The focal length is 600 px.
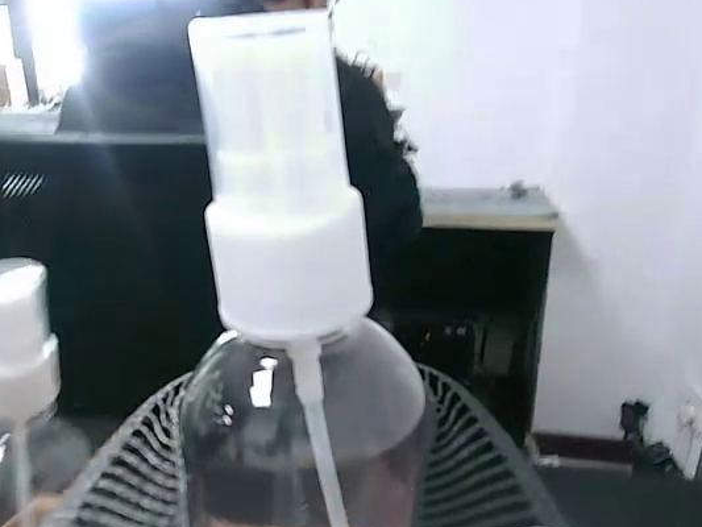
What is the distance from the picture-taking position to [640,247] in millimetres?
1466

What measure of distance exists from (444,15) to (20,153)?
52.07 inches

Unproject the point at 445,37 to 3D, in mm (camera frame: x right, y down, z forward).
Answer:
(244, -582, 1565)

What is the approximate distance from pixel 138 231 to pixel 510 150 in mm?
1295

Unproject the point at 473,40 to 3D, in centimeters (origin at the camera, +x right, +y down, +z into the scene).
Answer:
(31.2, -57.0, 155.1)

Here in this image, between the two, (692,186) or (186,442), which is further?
(692,186)

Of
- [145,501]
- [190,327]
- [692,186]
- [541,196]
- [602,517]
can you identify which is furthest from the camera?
[541,196]

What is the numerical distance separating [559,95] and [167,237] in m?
1.303

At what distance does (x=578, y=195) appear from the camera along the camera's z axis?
1508mm

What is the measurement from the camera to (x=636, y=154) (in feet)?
4.638

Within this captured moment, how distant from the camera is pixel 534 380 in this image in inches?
65.94

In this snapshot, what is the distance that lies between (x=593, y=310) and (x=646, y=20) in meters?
0.690

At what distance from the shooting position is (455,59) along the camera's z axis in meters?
1.576

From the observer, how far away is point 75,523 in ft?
0.274

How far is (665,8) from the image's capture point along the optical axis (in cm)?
129.7

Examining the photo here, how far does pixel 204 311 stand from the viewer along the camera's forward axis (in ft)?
1.676

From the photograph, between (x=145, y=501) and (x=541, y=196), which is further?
(x=541, y=196)

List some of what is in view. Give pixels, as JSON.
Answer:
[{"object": "upright spray-topped bottle", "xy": [302, 413]}]
